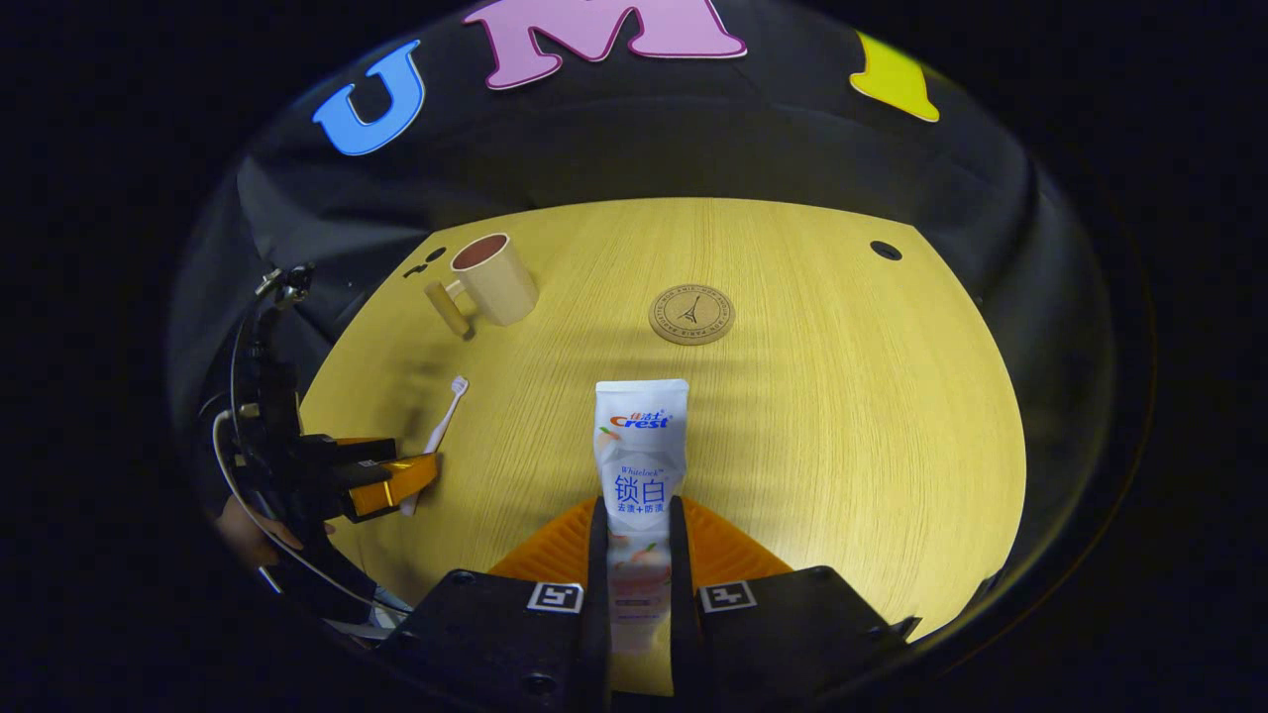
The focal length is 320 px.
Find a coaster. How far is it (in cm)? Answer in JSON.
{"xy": [693, 313], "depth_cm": 33.9}
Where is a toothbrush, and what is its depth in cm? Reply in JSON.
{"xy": [460, 382], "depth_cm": 31.2}
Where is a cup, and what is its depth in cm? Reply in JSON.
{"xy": [486, 265], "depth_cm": 29.1}
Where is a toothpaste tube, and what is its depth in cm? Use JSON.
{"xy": [640, 407], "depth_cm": 13.4}
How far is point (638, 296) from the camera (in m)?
0.368
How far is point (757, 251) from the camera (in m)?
0.393
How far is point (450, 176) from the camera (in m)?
0.438
